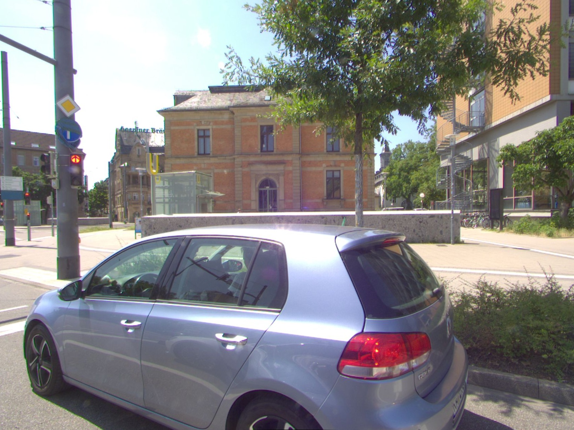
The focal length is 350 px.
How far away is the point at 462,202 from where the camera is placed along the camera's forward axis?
92.0 feet

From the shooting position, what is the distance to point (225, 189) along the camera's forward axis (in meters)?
33.8

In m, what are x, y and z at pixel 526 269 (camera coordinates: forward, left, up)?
(8.26, -5.67, -1.25)

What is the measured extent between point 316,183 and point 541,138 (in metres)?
17.9

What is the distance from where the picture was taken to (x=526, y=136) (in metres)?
23.4

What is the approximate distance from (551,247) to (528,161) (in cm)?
846

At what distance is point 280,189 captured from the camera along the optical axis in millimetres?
32644

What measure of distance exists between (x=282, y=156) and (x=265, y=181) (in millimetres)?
6785

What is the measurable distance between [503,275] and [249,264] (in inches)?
268

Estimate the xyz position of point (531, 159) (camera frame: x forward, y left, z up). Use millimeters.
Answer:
(19775, -13784, 2980)

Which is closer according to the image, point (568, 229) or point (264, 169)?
point (568, 229)

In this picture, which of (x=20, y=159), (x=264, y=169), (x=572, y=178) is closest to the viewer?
(x=572, y=178)

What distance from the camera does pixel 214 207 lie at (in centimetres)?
3380

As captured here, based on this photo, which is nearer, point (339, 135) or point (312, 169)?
point (339, 135)

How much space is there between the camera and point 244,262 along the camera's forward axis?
126 inches

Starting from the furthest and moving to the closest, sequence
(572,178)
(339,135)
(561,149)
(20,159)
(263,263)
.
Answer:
(20,159) → (572,178) → (561,149) → (339,135) → (263,263)

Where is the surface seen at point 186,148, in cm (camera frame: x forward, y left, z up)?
(3406, 964, 617)

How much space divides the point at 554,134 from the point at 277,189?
20.7 m

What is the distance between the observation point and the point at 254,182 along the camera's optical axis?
108ft

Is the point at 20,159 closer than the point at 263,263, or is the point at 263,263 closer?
the point at 263,263

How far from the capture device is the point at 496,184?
27.0 meters

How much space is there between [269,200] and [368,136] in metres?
33.9

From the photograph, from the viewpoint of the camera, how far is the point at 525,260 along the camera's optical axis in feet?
31.9
